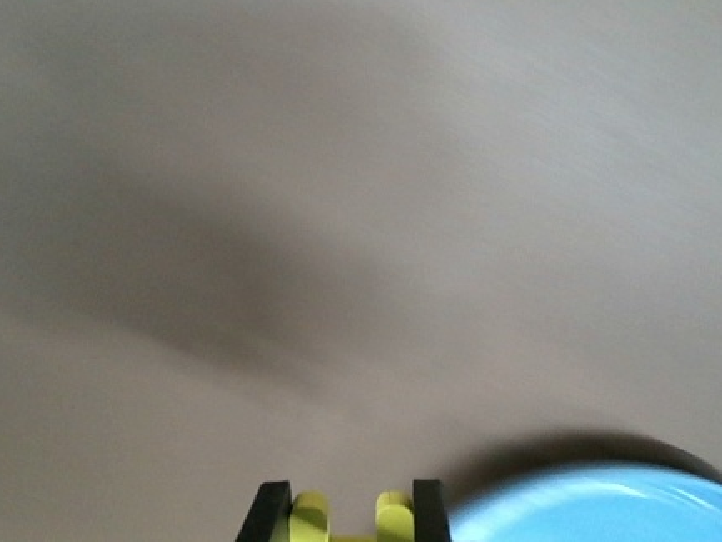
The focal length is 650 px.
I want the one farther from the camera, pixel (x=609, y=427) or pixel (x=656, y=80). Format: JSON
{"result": "pixel (x=609, y=427)"}
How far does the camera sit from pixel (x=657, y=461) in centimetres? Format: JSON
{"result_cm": 26.0}
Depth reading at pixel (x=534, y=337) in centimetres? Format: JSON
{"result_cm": 24.4}
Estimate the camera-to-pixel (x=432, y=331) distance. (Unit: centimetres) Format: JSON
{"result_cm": 24.4}
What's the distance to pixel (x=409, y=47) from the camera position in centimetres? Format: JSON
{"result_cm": 21.3}
